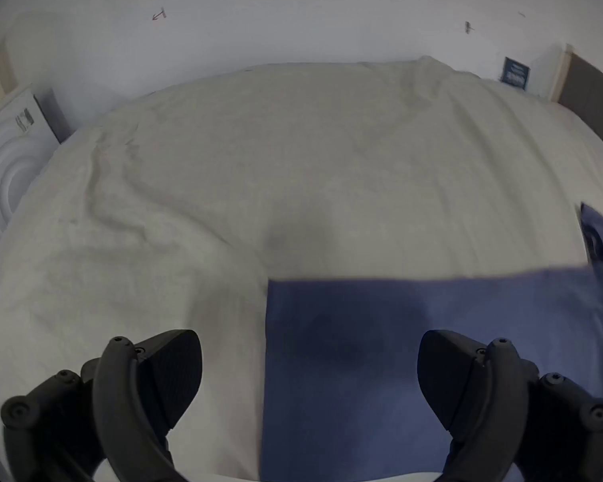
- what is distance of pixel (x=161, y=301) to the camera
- 14.6 centimeters.
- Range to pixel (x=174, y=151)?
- 26.0 centimeters.
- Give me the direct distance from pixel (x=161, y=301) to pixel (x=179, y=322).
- 2.4 centimeters.
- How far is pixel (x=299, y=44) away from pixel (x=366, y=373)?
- 75.3 centimeters.
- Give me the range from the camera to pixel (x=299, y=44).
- 49.6 centimeters.
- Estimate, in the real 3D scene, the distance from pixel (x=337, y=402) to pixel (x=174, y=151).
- 32.3 centimeters.
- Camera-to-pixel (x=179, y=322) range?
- 13.8 centimeters.
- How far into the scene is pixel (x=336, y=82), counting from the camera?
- 36.1 centimeters.
